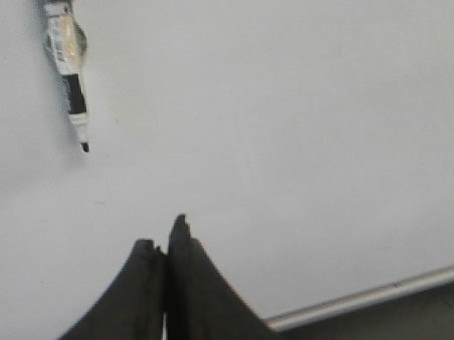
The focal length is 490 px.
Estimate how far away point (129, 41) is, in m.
0.369
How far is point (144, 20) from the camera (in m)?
0.366
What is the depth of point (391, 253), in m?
0.485
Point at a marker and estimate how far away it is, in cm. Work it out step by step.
Location: (64, 39)
Edges: (47, 52), (86, 47)
Size in pixels = √((86 − 47)² + (52 − 47)²) = 39 px
Actual size ≈ 2.8 cm
Distance = focal length × actual size ÷ size in pixels = 490 × 2.8 ÷ 39 = 35.2 cm
